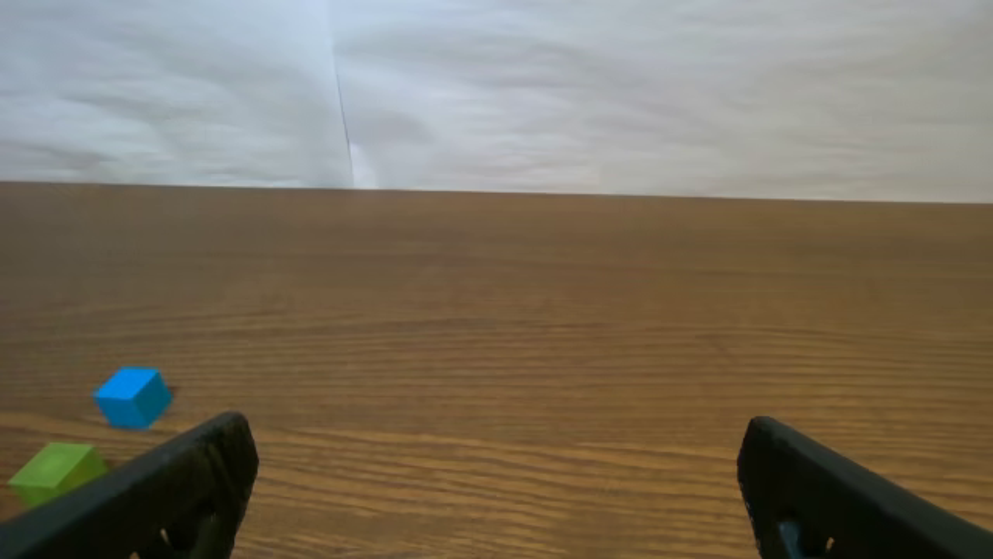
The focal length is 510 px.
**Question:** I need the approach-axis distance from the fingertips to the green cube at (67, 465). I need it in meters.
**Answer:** 0.111m

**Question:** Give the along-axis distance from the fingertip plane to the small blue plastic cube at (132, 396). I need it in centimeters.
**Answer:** 16.4cm

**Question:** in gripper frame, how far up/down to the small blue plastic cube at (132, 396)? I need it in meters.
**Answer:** 0.134m down

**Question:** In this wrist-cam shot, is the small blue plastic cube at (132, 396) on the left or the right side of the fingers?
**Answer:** left

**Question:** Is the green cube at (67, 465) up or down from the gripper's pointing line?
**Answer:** down

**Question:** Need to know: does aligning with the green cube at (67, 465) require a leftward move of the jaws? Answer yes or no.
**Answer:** yes

